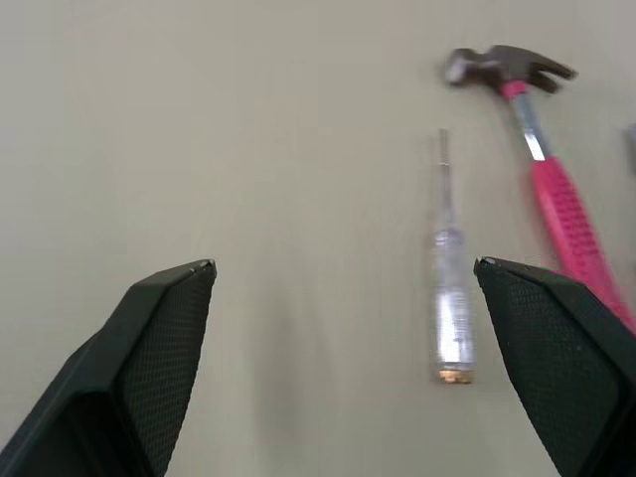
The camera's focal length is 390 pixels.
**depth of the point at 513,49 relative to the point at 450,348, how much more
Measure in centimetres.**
6.4 cm

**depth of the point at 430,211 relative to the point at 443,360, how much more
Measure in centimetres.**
3.5 cm

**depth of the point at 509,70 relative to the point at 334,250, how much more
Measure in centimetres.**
4.5 cm

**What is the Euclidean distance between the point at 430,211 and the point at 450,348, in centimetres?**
7.1 cm

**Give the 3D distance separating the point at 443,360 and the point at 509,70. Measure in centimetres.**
17.9 cm

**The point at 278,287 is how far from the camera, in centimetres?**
17.5 cm

